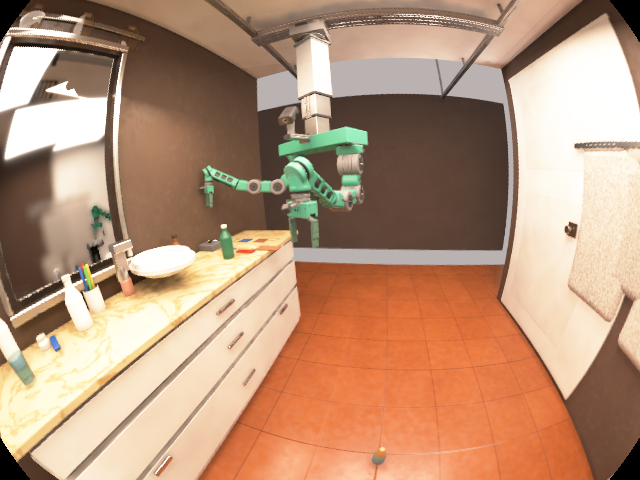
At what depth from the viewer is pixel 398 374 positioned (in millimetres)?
1348

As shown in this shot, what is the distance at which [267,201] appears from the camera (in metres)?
4.354

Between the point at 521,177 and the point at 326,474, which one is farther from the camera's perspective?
the point at 521,177

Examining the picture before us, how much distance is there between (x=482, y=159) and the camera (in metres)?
3.087

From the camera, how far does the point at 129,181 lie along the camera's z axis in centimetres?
90.1

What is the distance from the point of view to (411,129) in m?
3.310

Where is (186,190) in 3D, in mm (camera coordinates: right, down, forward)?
(-918, -340, 1348)

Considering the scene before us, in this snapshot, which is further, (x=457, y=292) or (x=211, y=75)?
(x=457, y=292)

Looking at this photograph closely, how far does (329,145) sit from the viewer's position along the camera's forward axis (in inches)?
43.88

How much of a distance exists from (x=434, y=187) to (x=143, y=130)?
394.4 cm

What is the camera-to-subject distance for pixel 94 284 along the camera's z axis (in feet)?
2.293

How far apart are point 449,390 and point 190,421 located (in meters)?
1.519

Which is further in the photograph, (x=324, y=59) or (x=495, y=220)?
(x=495, y=220)

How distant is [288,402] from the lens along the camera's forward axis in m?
1.192

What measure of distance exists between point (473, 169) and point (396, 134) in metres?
1.503

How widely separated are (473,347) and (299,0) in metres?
2.849

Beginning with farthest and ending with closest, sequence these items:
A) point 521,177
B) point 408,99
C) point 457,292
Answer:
1. point 408,99
2. point 457,292
3. point 521,177

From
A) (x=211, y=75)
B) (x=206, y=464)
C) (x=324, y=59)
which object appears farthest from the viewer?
(x=211, y=75)

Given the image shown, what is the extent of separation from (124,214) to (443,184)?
4.127 meters

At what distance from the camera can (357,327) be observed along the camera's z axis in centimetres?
195.2

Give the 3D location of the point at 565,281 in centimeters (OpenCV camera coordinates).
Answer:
(172.6, 29.2, 89.4)

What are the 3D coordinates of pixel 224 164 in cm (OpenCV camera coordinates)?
(-80.9, -64.0, 173.2)

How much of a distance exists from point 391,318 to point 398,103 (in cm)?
338.2
